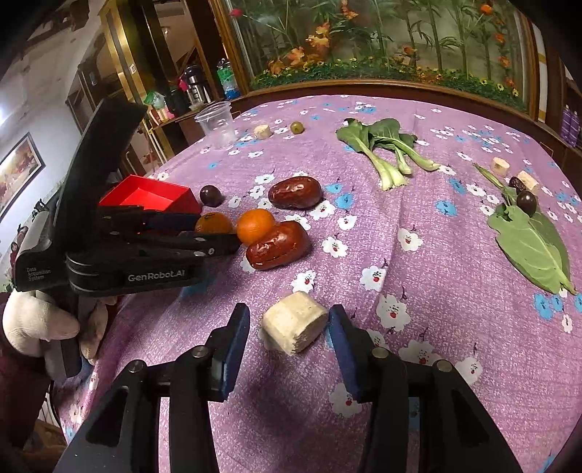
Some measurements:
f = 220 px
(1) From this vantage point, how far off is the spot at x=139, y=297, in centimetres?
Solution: 17.6 cm
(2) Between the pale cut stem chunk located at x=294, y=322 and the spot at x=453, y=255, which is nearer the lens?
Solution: the pale cut stem chunk located at x=294, y=322
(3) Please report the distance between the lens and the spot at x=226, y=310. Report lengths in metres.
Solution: 0.151 m
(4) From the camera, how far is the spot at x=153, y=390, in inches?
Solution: 2.2 in
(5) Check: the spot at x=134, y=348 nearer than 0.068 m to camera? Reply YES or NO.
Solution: NO
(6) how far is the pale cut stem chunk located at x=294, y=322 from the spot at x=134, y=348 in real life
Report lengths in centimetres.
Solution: 14.5 cm
